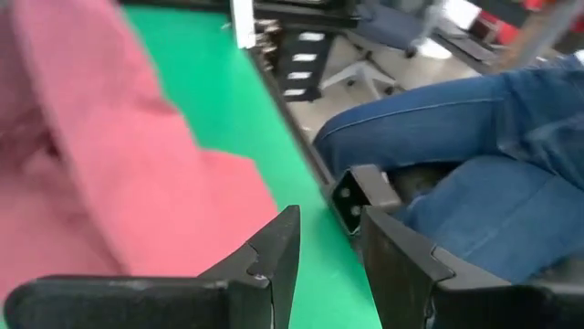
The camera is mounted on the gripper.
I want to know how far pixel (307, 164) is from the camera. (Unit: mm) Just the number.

308

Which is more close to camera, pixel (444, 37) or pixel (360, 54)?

pixel (444, 37)

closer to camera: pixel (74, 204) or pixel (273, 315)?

pixel (273, 315)

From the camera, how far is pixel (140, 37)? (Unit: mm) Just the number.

389

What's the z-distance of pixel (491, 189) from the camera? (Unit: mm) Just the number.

490

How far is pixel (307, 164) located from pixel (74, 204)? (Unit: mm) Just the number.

201

